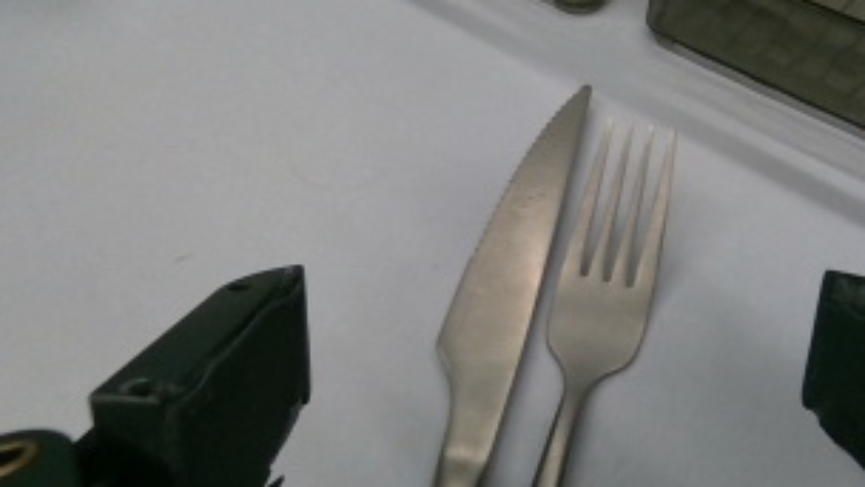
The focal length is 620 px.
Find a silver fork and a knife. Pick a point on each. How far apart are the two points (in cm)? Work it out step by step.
Silver fork: at (607, 283), depth ≈ 15.8 cm
Knife: at (485, 331), depth ≈ 15.3 cm
Difference across the image ≈ 3.3 cm
Depth difference = 15.8 − 15.3 = 0.5 cm
Total distance = √(difference across the image² + depth difference²) = √(3.3² + 0.5²) = 3.3 cm
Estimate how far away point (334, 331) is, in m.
0.157
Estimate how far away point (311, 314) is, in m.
0.161
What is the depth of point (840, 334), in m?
0.088
